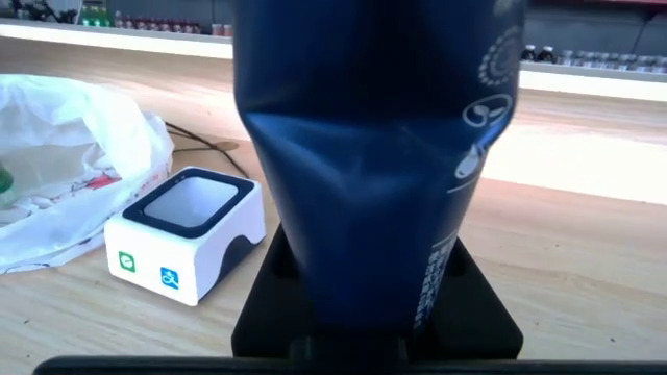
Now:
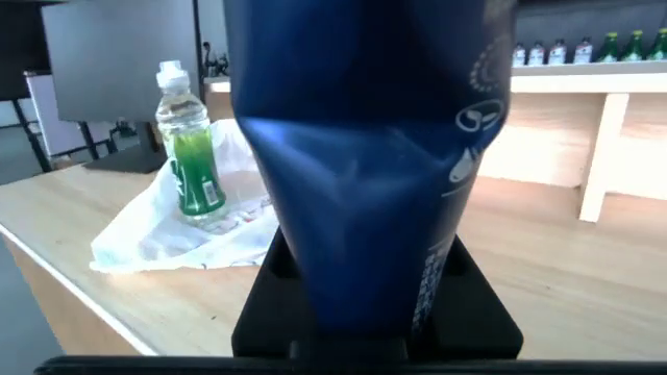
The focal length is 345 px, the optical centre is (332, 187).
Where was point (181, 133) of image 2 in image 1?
out of view
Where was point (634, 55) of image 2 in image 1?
hidden
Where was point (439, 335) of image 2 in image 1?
on the gripper
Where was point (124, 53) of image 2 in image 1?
out of view
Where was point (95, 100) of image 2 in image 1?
out of view
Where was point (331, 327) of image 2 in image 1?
on the gripper
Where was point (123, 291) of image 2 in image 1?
out of view
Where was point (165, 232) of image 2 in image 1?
out of view
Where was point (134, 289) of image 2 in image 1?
out of view
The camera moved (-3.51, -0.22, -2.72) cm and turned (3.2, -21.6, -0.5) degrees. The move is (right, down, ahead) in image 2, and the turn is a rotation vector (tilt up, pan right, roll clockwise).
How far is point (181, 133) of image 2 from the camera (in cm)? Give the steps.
In image 1: out of view, so can't triangulate
Estimated depth ~ 49.3 cm
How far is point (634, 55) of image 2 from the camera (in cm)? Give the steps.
In image 1: hidden, so can't triangulate
Estimated depth ~ 150.6 cm
